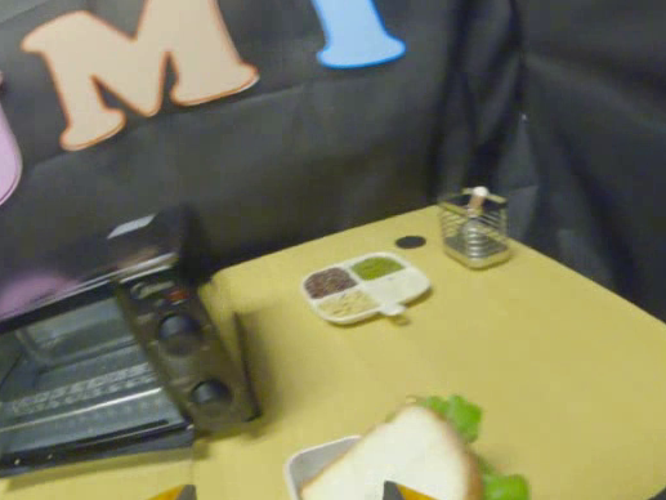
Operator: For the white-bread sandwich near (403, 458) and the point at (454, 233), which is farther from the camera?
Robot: point at (454, 233)
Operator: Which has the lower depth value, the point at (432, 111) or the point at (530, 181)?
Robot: point at (432, 111)
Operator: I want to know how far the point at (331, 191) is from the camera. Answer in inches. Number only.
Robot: 30.3
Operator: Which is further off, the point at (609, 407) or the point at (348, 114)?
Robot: point at (348, 114)
